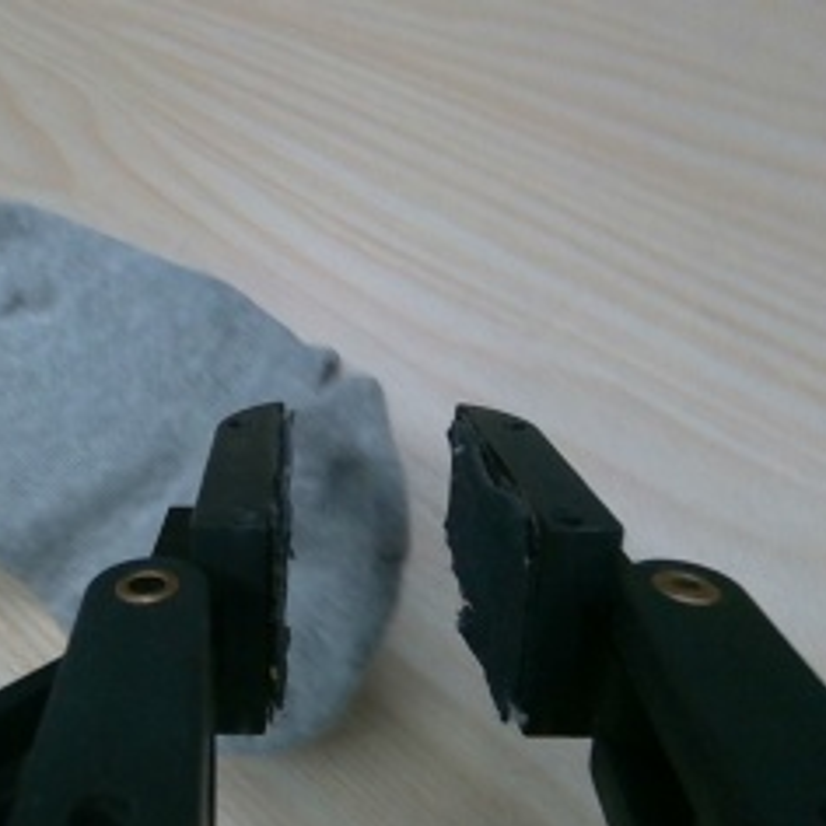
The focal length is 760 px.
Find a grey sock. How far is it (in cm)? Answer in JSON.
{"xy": [33, 358], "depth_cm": 17.6}
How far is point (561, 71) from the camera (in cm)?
20.9
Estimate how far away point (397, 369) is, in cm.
17.0
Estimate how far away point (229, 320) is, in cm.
17.2
